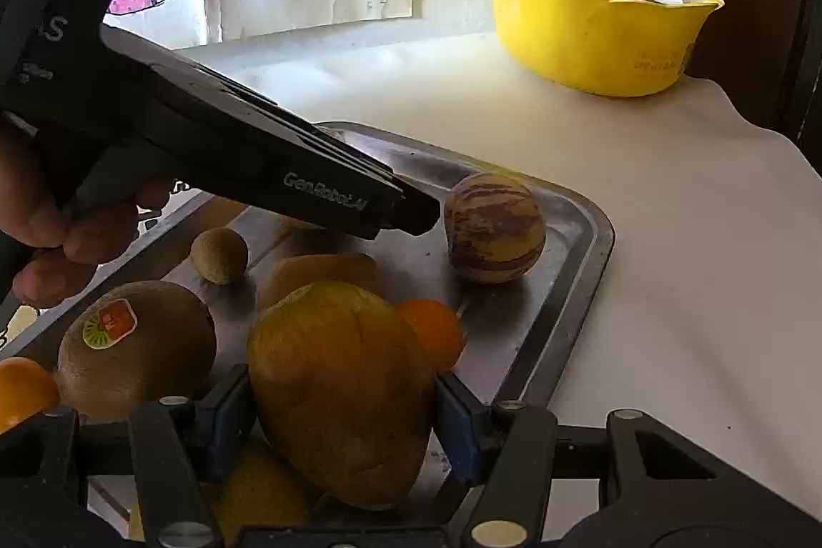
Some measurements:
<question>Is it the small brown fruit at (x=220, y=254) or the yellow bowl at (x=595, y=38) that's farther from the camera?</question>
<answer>The yellow bowl.</answer>
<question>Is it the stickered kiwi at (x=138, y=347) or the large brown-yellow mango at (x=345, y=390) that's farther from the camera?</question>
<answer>The stickered kiwi.</answer>
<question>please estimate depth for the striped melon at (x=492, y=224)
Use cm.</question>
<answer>22 cm.</answer>
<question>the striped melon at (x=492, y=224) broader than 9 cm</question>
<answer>No.</answer>
